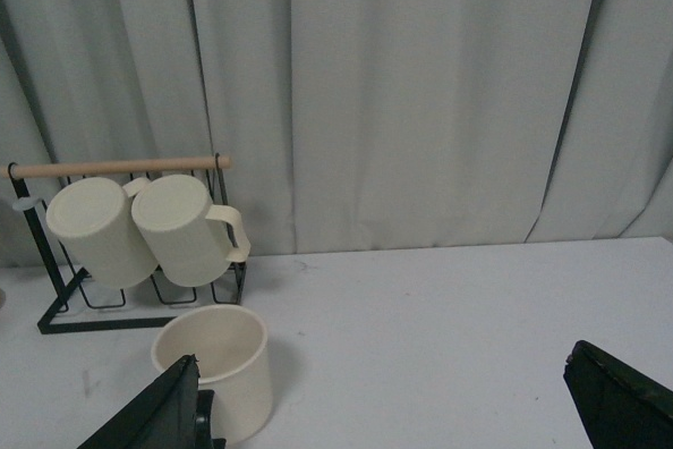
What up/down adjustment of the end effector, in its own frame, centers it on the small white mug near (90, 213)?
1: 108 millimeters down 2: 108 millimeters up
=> 1
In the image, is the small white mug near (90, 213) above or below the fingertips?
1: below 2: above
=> 2
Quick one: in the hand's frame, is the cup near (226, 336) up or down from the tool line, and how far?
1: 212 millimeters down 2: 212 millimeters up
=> 1
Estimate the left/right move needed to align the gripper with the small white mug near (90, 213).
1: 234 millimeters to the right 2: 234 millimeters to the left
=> 2
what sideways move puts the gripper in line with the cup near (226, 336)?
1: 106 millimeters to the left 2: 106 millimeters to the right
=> 1
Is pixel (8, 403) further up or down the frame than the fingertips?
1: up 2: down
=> 2
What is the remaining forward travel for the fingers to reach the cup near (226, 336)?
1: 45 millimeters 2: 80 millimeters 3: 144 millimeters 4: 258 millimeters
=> 4
